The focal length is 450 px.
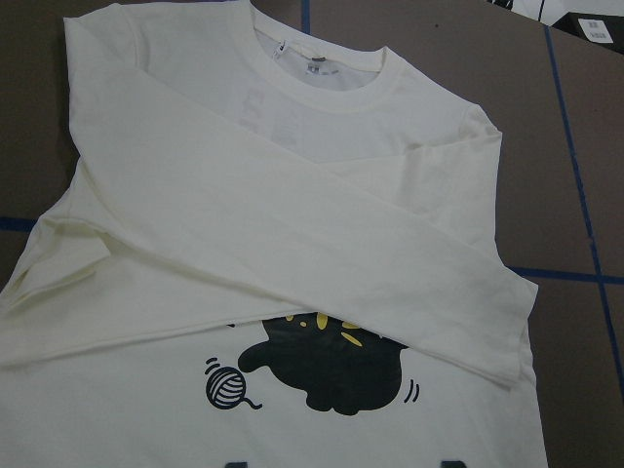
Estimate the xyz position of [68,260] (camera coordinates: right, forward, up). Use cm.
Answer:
(-17.9, 33.3, -1.8)

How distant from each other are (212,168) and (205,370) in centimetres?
17.2

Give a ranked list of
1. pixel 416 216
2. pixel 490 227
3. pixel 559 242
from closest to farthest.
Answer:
pixel 416 216
pixel 490 227
pixel 559 242

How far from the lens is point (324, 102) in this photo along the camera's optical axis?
0.47 m

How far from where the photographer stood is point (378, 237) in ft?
1.48

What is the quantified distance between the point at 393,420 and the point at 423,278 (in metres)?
0.14

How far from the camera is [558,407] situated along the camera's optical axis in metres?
0.48

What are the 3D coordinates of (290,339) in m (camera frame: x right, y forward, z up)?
(-0.019, 0.384, -0.087)

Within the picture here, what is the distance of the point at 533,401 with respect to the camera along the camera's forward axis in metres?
0.47

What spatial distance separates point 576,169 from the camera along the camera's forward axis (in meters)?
0.62

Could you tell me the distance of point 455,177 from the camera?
52.0 cm

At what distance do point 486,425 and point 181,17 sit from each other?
49.1 centimetres

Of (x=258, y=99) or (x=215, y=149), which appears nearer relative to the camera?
(x=215, y=149)

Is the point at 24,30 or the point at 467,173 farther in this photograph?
the point at 467,173

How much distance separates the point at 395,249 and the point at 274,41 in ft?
0.82

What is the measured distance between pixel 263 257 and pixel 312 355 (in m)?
0.09

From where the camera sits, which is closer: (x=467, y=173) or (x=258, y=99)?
(x=258, y=99)

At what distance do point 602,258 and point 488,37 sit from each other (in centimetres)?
33.4

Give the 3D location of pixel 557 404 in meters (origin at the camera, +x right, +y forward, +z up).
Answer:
(0.262, 0.484, -0.179)

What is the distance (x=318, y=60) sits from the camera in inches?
19.26

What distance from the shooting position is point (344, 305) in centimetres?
41.1

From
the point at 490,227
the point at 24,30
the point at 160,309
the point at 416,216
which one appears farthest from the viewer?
the point at 490,227

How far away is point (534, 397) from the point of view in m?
0.47
